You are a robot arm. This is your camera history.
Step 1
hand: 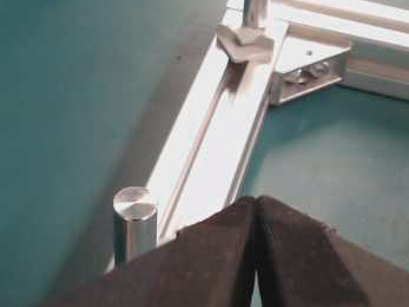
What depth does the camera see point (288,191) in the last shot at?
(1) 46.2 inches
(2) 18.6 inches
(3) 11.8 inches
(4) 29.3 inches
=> 3
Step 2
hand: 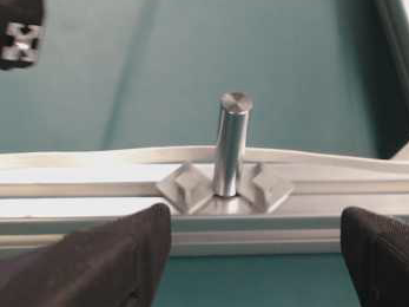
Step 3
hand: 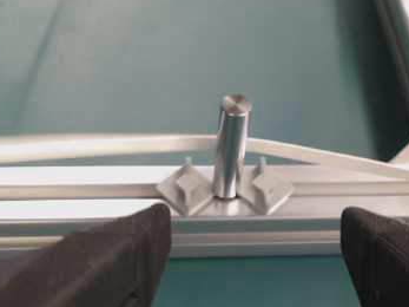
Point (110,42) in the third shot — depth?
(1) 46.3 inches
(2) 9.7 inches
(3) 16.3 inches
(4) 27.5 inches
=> 3
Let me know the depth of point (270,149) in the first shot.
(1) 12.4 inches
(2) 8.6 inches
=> 1
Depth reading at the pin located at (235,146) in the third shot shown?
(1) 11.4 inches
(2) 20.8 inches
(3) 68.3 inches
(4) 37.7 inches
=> 1
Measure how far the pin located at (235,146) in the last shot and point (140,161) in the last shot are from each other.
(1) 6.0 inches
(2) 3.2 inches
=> 2
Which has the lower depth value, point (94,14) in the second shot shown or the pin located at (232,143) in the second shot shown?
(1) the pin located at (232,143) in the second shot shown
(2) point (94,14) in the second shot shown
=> 1
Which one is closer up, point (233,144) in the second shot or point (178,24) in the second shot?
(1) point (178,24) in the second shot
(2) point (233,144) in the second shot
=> 2
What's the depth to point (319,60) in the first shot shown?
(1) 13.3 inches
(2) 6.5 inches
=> 1
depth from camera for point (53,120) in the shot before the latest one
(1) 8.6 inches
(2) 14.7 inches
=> 2
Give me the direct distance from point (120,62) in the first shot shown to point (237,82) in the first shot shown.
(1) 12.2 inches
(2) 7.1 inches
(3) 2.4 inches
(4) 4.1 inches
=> 3
